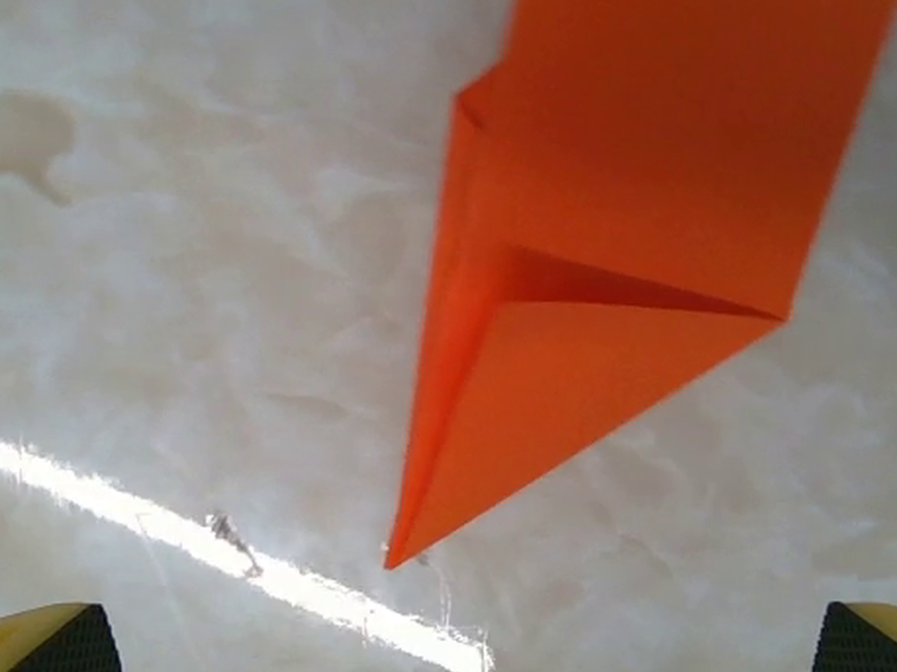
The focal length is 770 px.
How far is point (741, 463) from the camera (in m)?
0.221
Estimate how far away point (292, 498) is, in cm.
22.7
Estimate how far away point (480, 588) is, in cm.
22.9
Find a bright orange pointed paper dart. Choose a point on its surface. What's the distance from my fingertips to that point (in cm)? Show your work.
Where the fingertips would meet: at (469, 642), depth ≈ 9.3 cm
Bright orange pointed paper dart: at (645, 155), depth ≈ 19.4 cm
Forward = object depth − fingertip depth = 19.4 − 9.3 = 10.1 cm
Right of the fingertips ≈ 4.5 cm
Down from the fingertips ≈ -8.4 cm
Distance = √(forward² + right² + down²) = √(10.1² + 4.5² + (-8.4)²) = 13.9 cm
